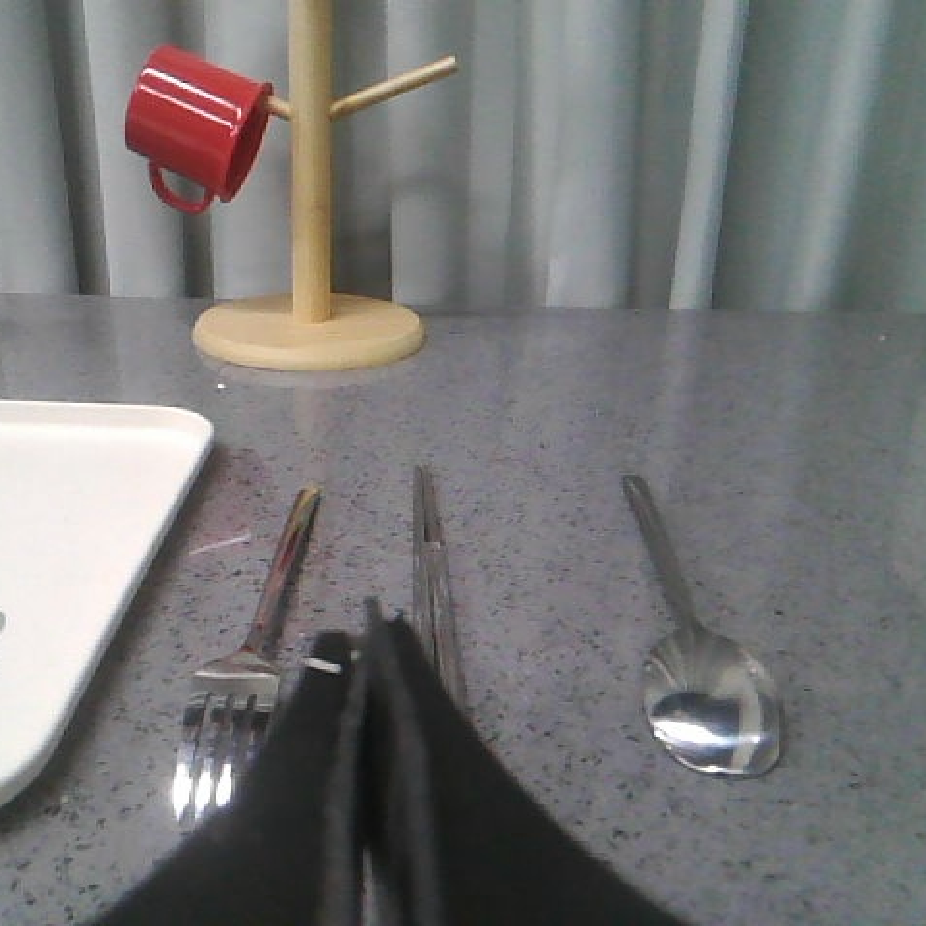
Suppose a robot drags the fork near <245, 658> a little to the right. Relative to the image, is that away from the centre or toward the centre? -> toward the centre
Which of the spoon near <699, 666> or the fork near <245, 658> does not have the other one to its right, from the camera's view? -> the spoon
